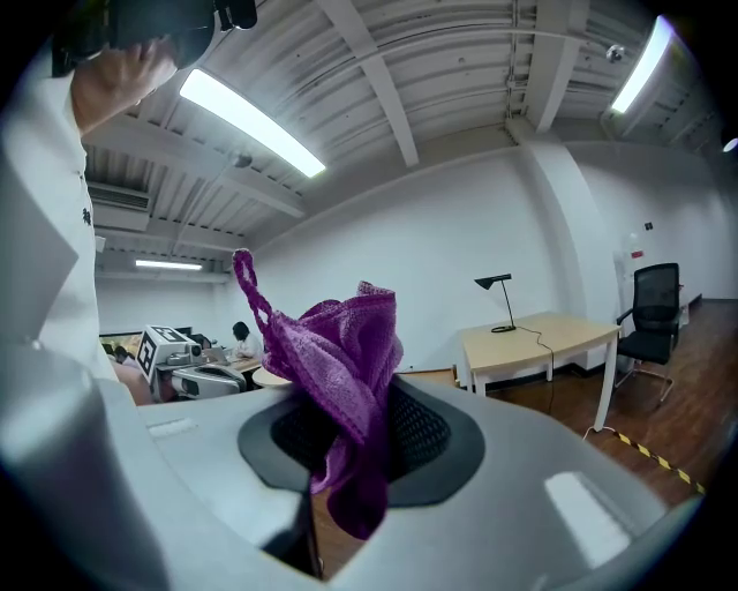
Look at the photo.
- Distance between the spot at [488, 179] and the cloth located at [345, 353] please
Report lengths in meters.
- 2.337 meters
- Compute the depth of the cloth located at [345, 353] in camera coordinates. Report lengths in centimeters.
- 9.0 centimeters
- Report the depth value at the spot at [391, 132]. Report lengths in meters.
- 1.495 meters
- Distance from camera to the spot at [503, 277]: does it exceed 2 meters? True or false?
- false
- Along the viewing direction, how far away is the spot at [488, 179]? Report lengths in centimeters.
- 151.4 centimeters
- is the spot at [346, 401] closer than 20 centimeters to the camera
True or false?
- true
